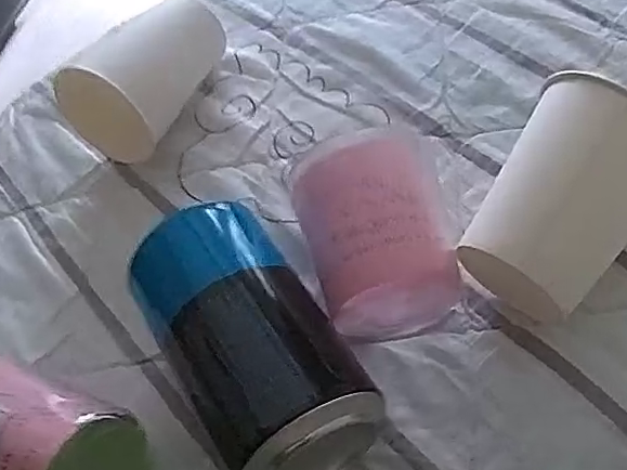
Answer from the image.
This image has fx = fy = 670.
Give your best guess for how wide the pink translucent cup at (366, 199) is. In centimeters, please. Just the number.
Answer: 5.3
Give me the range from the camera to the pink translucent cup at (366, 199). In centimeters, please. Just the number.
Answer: 25.4
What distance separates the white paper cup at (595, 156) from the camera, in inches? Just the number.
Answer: 9.4
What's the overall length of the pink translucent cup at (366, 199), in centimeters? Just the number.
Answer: 8.4
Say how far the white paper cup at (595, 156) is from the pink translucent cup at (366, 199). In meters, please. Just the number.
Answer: 0.090
